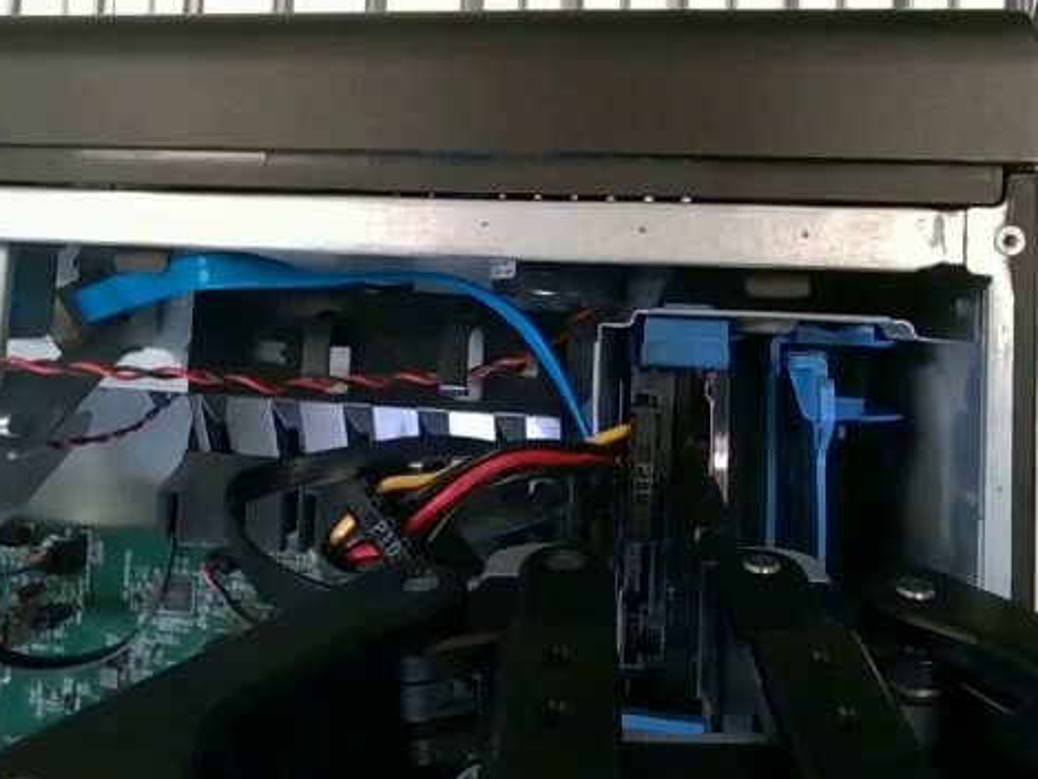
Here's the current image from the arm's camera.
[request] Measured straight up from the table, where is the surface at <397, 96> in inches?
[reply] Its height is 6.8 inches.
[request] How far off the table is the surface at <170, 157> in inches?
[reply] Its height is 6.7 inches.
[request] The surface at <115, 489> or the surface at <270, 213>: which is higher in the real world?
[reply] The surface at <270, 213> is higher.
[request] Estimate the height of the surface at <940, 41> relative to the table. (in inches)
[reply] It's 6.8 inches up.
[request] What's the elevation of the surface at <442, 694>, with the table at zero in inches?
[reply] It's 8.8 inches up.
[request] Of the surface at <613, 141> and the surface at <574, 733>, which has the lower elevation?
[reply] The surface at <613, 141> is lower.
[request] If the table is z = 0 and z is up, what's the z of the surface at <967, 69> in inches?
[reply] It's 6.9 inches up.
